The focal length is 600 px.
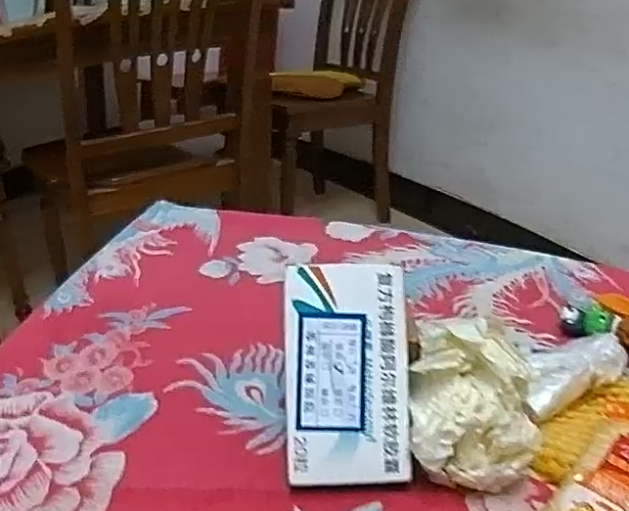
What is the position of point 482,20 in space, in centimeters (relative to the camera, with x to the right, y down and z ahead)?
(46.8, -71.6, 164.7)

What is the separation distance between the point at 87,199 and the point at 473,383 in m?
0.959

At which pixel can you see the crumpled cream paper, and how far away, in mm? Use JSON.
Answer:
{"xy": [470, 403], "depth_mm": 231}

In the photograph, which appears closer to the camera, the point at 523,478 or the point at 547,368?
the point at 523,478

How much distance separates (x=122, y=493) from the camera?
0.234 meters

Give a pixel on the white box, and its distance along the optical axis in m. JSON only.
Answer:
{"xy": [347, 379], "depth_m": 0.239}

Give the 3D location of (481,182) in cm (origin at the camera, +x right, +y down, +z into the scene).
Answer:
(49.9, -23.6, 179.4)

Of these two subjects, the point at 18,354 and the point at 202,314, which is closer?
the point at 18,354

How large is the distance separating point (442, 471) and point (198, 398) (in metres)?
0.129

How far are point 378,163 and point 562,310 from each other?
1.591m

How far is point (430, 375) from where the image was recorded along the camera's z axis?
0.239m

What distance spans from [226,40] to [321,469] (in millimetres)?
1042

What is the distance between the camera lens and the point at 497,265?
44.8 cm

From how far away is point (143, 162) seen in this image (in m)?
1.146

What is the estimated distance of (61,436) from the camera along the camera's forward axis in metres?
0.265

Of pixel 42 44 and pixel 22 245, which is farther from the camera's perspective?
pixel 22 245

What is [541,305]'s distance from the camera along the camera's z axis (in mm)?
395

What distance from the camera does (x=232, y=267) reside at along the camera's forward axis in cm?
42.6

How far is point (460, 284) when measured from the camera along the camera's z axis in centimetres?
41.6
